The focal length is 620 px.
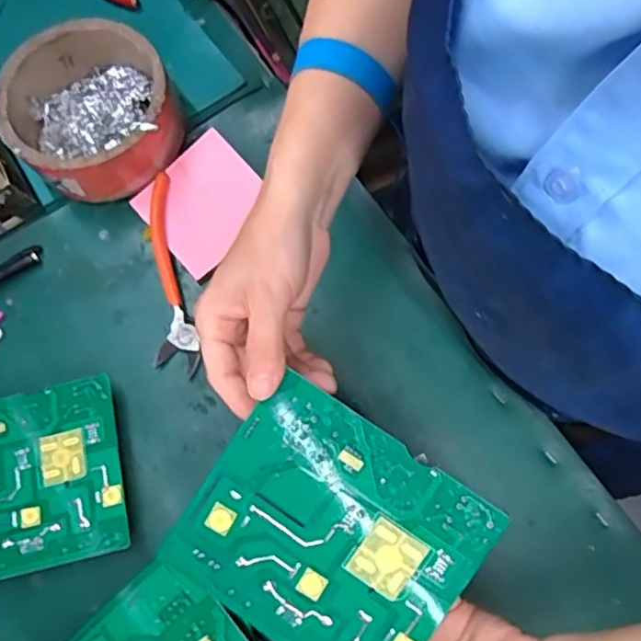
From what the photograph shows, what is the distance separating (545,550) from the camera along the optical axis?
39.8 cm

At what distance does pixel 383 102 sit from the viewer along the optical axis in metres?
0.359

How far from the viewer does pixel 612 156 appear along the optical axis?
0.649ft

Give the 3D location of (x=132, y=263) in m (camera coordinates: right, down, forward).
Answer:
(-0.142, -0.043, 0.479)

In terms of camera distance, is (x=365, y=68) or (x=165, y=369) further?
(x=165, y=369)

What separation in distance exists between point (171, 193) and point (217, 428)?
179mm

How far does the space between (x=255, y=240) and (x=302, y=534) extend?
0.145 m

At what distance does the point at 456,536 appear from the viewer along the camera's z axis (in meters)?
0.297

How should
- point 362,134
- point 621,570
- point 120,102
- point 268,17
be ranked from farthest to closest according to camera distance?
point 268,17 → point 120,102 → point 621,570 → point 362,134

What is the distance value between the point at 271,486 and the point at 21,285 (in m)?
0.282

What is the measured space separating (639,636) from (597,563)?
0.120 meters

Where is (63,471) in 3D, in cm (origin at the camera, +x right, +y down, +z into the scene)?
(-16.7, 9.9, 41.5)

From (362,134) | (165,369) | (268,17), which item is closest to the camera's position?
(362,134)

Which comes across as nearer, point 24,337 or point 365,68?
point 365,68

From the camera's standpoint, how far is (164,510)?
427mm

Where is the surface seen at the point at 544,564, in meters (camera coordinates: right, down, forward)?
(0.146, 0.158, 0.398)

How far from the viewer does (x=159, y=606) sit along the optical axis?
368 millimetres

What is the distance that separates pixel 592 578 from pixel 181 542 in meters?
0.264

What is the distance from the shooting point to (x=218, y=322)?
0.312 metres

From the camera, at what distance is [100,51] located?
49.5 cm

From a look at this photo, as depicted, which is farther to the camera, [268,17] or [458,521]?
[268,17]

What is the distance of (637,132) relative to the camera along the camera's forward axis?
18.8cm

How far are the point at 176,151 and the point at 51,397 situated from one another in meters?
0.205
